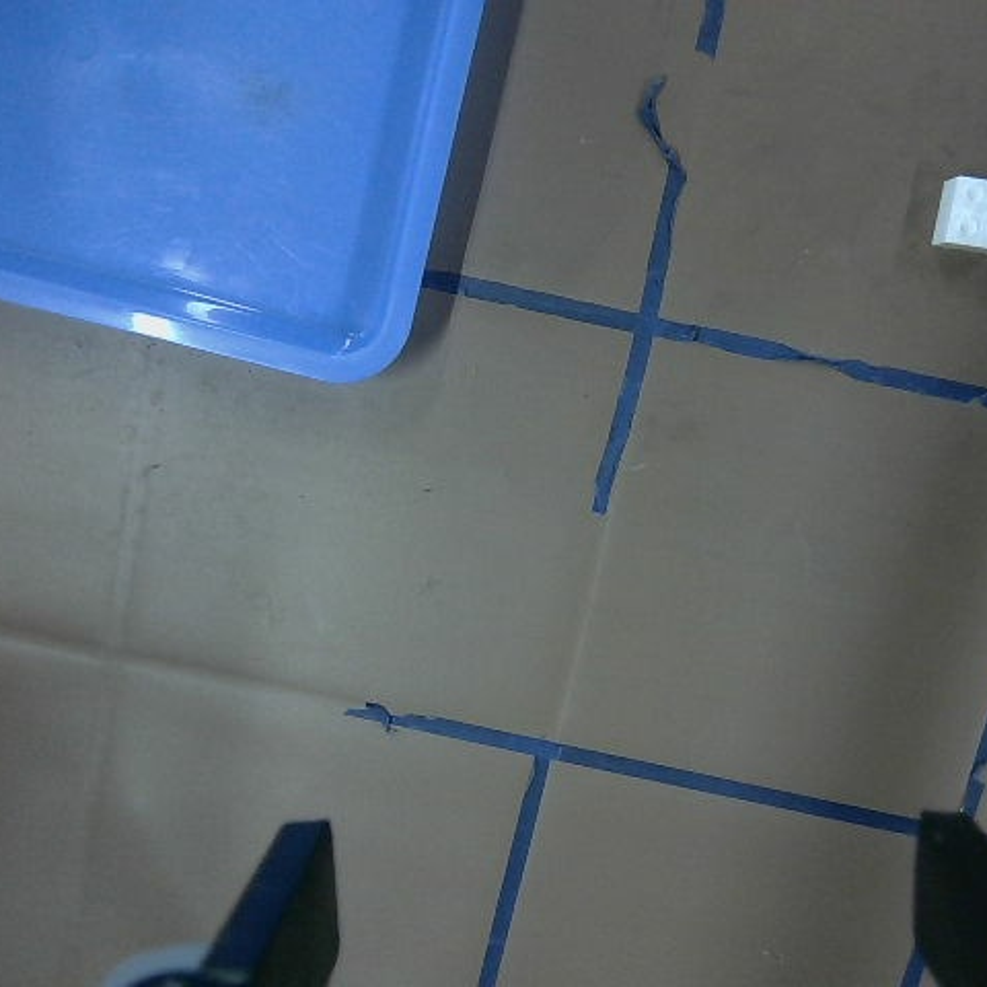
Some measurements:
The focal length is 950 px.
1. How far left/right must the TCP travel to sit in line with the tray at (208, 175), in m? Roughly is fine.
left: 0.19
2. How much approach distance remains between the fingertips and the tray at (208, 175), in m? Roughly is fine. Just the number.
0.34
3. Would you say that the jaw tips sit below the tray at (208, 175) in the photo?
yes
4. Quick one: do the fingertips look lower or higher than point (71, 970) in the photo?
higher
